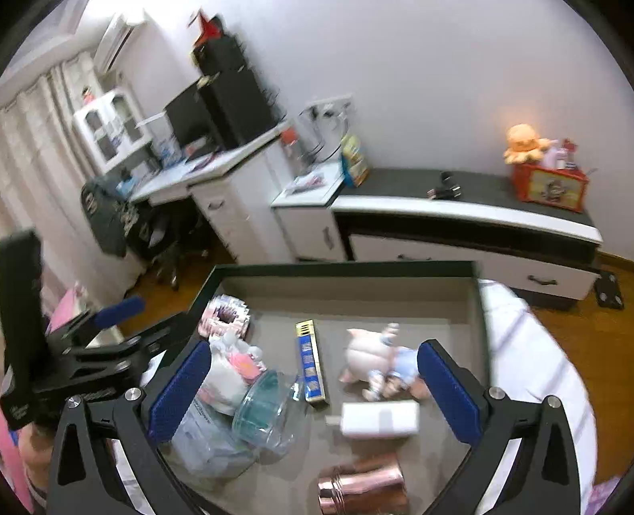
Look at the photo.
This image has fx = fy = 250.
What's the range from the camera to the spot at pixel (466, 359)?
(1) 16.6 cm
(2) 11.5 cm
1

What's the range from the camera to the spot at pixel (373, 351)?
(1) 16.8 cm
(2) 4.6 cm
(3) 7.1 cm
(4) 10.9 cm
1

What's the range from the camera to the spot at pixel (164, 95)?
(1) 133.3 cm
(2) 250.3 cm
1

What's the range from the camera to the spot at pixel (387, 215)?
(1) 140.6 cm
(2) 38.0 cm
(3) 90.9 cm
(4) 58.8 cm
3

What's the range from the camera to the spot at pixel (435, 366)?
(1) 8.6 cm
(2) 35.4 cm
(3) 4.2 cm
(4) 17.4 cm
1

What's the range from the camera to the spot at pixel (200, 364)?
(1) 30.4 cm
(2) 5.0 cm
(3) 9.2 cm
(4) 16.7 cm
3

